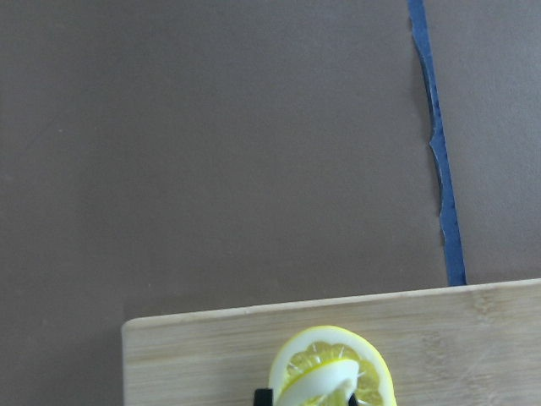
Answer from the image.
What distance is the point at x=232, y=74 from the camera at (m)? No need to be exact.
0.24

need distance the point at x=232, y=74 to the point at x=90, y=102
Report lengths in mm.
88

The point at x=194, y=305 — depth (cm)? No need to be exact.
22

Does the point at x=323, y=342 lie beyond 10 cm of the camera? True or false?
true

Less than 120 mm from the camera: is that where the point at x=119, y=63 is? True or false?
false

